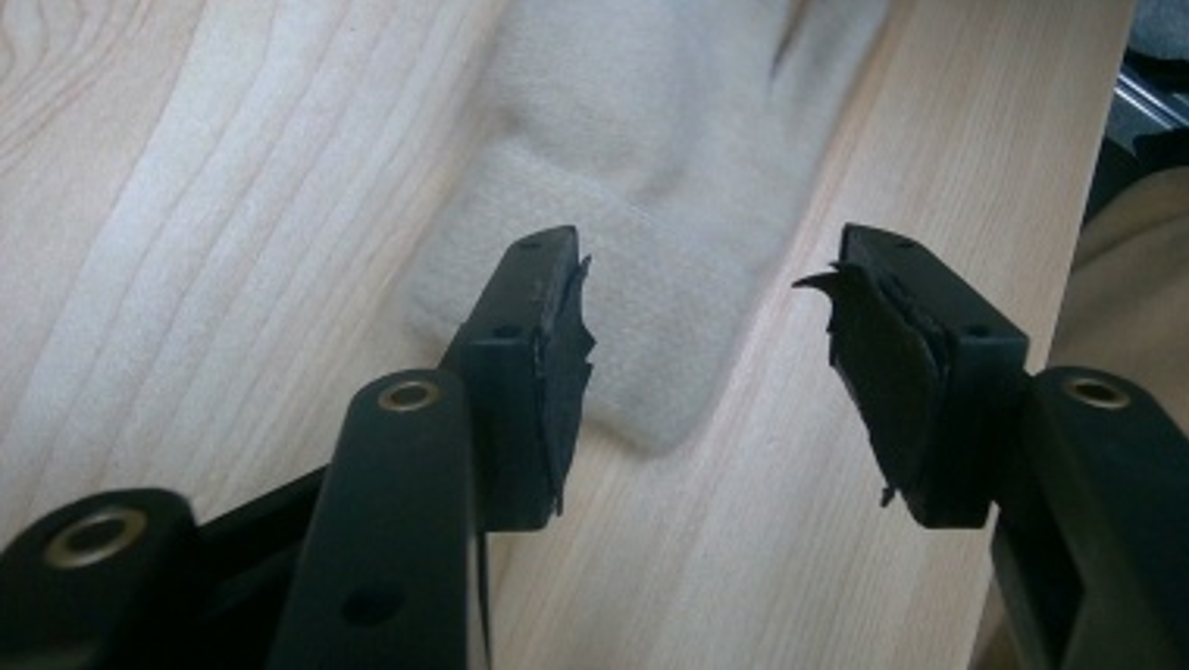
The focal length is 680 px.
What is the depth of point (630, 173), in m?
0.179
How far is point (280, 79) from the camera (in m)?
0.168
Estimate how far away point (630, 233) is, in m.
0.180
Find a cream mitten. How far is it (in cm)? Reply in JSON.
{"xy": [671, 82], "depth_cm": 18.8}
